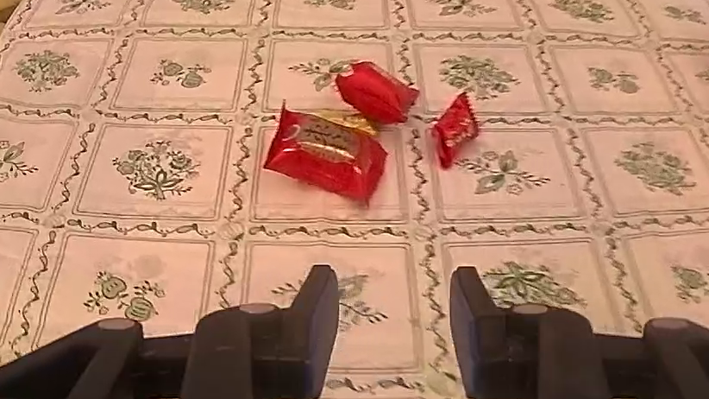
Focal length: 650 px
**Question:** After rotating the frame by 180°, which direction from the red candy at <454, 129>, right or left, would you look to find the red snack packet at <320, 152>?
Options: right | left
**Answer:** right

**Question:** Suppose the frame were flipped horizontally; would the red snack packet at <320, 152> then be rightward of the red candy at <454, 129>?
Options: yes | no
**Answer:** yes

